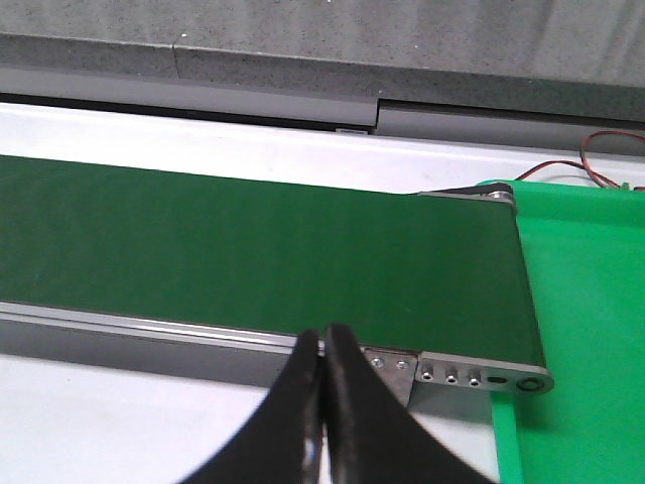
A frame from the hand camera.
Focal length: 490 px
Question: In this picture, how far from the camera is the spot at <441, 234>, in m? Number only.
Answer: 0.379

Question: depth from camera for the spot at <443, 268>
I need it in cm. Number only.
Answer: 35.4

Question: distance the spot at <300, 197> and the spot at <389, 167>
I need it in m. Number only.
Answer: 0.176

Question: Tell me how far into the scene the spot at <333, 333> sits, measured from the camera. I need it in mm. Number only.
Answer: 107

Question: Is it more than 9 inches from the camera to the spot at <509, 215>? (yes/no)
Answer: yes

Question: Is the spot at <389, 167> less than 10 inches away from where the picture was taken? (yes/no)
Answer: no

